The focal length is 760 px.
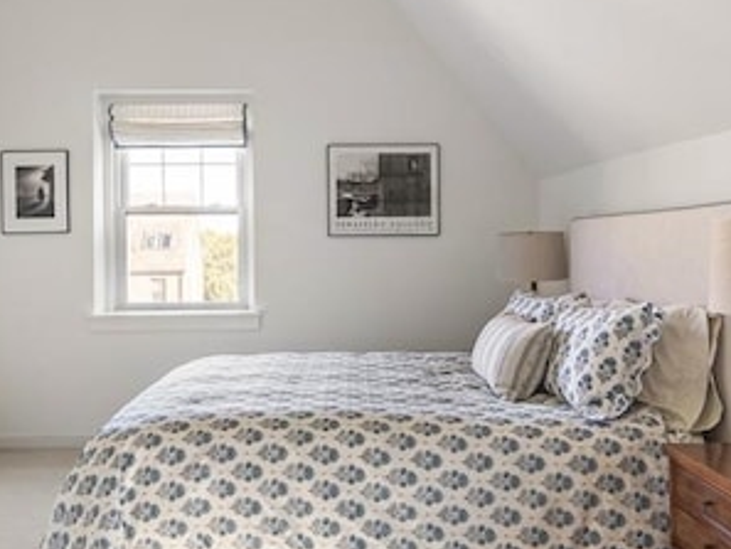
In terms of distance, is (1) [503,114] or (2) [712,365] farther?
(1) [503,114]

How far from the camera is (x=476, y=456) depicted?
88.4 inches

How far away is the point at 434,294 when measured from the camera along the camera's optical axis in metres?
4.65

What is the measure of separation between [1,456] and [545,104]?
11.7 feet

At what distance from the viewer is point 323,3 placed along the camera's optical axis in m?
4.59

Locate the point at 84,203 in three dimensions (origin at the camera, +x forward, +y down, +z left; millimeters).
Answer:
(4453, -426, 1692)

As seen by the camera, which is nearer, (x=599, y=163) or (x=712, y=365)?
(x=712, y=365)

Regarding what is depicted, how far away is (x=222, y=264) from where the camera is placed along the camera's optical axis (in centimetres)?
474

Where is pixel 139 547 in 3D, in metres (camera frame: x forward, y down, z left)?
(2.14, 0.80, 0.66)

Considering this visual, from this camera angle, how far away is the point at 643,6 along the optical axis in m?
2.53

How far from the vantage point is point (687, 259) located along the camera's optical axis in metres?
2.78

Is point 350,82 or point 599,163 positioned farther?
point 350,82

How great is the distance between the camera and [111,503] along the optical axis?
2.16 metres

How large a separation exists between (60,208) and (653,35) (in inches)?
131

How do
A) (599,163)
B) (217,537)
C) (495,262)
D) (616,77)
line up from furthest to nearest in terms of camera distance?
(495,262), (599,163), (616,77), (217,537)

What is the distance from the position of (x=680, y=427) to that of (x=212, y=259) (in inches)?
121

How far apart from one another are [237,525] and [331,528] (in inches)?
10.7

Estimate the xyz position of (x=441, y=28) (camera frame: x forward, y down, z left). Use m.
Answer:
(4.19, -1.32, -0.40)

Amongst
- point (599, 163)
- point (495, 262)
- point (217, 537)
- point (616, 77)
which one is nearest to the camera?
point (217, 537)

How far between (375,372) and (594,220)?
1330mm

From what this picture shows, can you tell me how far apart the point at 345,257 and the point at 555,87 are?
5.34ft

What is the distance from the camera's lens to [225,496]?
2.18 metres

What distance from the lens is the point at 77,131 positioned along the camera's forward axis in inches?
175
